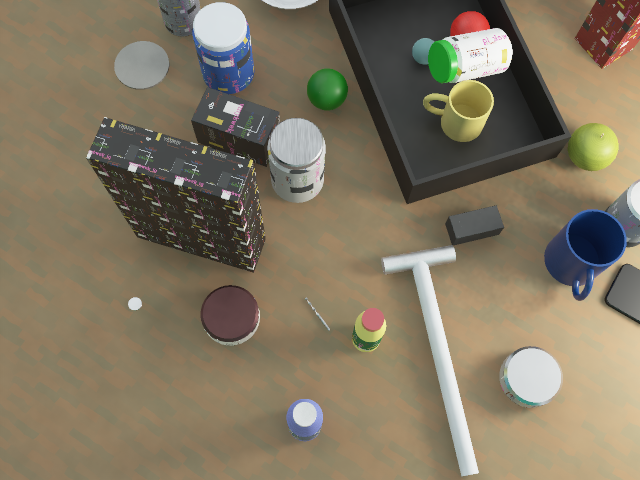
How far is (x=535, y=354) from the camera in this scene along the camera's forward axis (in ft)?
3.601

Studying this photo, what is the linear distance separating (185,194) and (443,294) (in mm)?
446

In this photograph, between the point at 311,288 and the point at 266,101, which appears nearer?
the point at 311,288

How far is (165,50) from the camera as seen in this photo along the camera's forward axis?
1.290 metres

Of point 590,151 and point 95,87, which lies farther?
point 95,87

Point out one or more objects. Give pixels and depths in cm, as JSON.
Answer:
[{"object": "jar", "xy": [223, 47], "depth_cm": 113.6}, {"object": "box", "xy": [181, 193], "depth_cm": 92.1}]

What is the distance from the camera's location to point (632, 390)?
111.8 centimetres

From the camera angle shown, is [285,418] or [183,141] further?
[285,418]

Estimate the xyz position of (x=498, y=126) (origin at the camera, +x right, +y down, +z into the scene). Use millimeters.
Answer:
(293, -186, 1251)

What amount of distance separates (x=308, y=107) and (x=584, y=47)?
1.587ft

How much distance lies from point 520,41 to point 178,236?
2.040ft

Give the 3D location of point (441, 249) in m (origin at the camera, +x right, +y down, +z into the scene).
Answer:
(0.184, 0.014, 1.157)

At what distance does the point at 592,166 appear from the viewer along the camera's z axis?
46.77 inches

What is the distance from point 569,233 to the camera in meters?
1.186

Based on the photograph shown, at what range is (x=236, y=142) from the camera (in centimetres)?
117.6

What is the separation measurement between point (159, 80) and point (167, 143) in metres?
0.393

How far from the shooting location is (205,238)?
1.071 m

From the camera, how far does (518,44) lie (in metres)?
1.229
